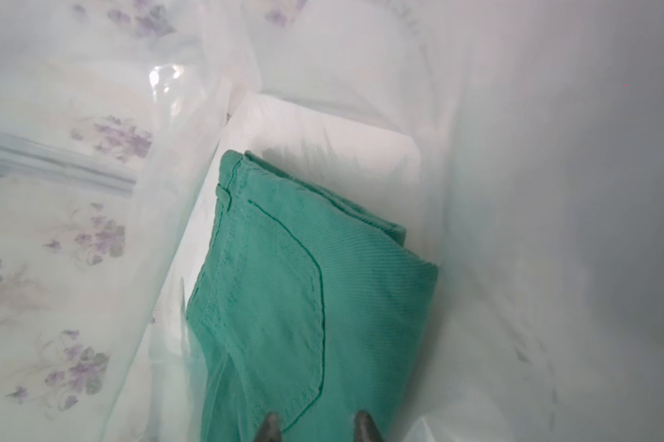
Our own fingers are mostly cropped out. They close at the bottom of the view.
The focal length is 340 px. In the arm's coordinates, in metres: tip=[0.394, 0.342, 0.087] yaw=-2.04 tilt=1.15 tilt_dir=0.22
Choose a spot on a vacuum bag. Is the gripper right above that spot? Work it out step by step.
Vacuum bag: pixel (477, 381)
Going straight down, the gripper lands at: (470, 408)
Error right in the image ≈ 0.005 m
Error up in the image ≈ 0.010 m
Image right, in the arm's axes = (cos(yaw), sin(yaw)) = (cos(-2.04), sin(-2.04)) = (-0.452, -0.892)
Image up, in the arm's axes = (-sin(yaw), cos(yaw)) = (0.892, -0.452)
Move = error right × image right + error up × image up = 0.005 × (-0.452, -0.892) + 0.010 × (0.892, -0.452) = (0.007, -0.009) m
Target = tip + move = (0.394, 0.342) + (0.007, -0.009) = (0.401, 0.333) m
Distance to move = √(0.007² + (-0.009)²) = 0.011 m
Lined up (within 0.02 m)? 0.011 < 0.02, so yes
